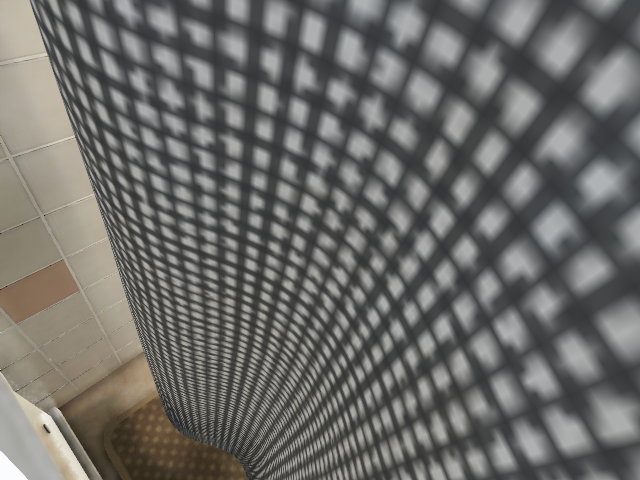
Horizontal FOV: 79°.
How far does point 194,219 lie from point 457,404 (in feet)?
0.560

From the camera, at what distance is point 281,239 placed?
0.222m

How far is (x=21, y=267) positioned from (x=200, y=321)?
0.391 m

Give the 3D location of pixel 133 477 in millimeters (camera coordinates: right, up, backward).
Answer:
(-425, -542, -892)

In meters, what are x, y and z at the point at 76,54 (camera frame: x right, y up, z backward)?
(-0.109, 0.083, -0.175)

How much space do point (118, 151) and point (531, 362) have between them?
21.4cm

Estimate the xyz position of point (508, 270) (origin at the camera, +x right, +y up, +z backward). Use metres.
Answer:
(0.056, -0.009, -0.117)

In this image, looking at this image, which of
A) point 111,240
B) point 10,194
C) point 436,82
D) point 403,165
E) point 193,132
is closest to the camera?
point 436,82

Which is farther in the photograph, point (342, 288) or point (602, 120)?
point (342, 288)

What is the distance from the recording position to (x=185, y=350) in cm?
41.7

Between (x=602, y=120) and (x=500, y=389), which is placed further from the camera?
(x=500, y=389)

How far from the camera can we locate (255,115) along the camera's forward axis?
165 millimetres

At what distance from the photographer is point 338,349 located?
0.816ft

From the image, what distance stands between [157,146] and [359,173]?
0.346 feet

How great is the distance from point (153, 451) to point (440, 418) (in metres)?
0.989

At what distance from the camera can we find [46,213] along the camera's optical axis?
0.532 meters

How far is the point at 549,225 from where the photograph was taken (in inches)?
4.04

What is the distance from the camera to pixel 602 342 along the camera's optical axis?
0.093m

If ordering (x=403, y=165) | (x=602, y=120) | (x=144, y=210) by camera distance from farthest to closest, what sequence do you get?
1. (x=144, y=210)
2. (x=403, y=165)
3. (x=602, y=120)

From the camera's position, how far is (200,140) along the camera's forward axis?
0.604 feet

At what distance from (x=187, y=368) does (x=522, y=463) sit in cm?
41.9

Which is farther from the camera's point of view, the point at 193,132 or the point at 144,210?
the point at 144,210

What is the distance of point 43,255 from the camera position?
57.8cm
